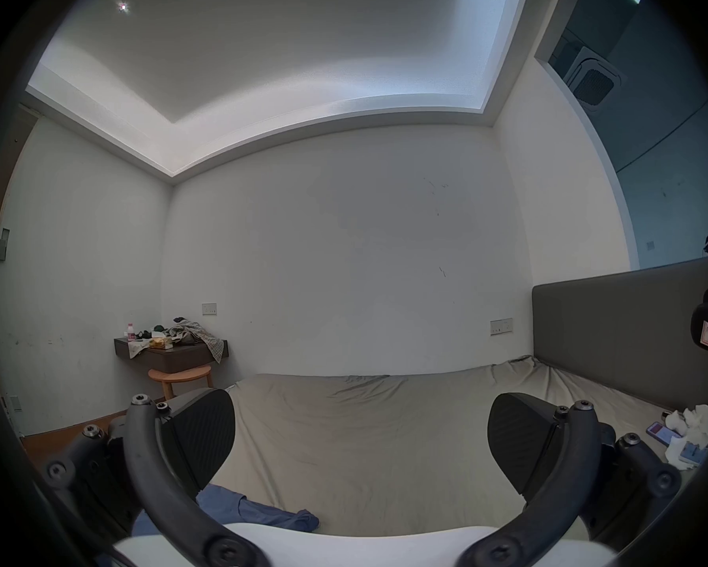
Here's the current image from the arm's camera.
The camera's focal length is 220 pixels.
Checking: how far is point [190, 216] from my camera right now? Use meters.
approx. 1.76 metres

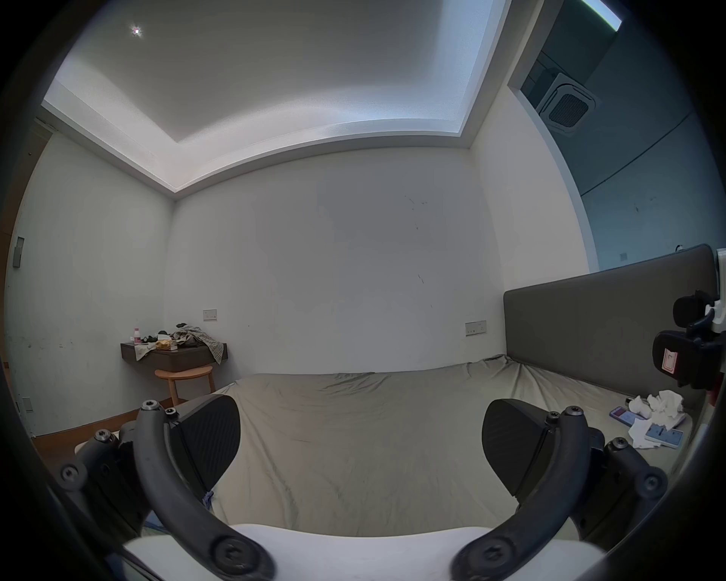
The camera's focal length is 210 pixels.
Checking: how far is point [239, 268] from my camera right now? Use meters.
approx. 1.63 metres

